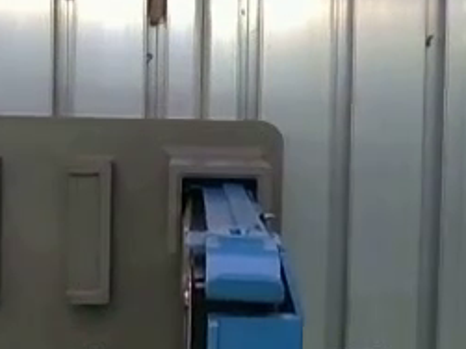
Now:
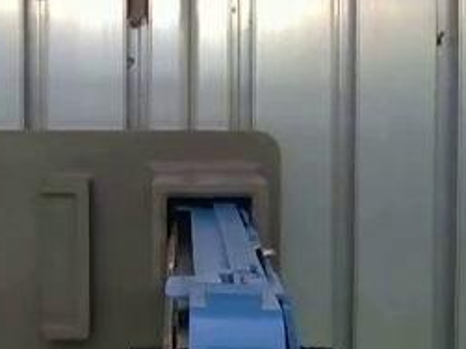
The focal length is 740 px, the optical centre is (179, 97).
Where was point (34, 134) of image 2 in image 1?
[62, 120]
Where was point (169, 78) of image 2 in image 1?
[184, 73]
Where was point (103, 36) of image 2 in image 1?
[124, 33]
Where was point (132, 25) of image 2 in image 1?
[151, 23]
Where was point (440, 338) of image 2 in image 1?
[424, 312]
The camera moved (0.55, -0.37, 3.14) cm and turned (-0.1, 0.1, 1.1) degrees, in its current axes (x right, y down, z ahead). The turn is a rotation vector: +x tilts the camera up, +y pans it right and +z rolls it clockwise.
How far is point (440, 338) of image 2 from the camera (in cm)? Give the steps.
Match in image 1: (424, 312)
Lens distortion: small
Corrected for the turn = (424, 312) rotated by (0.1, -0.1, -1.1) degrees = (427, 306)
Parallax in y = 306 - 338 = -32 px
Pixels from centre = 306 - 97 = 209 px
Depth = (focal length × move down - pixels from centre × move ahead) / parallax = (740 × (-0.37) - 209 × 3.14) / (-32) = (-273.8 - 656.26) / (-32) = -930.06 / (-32) = 29.1 cm
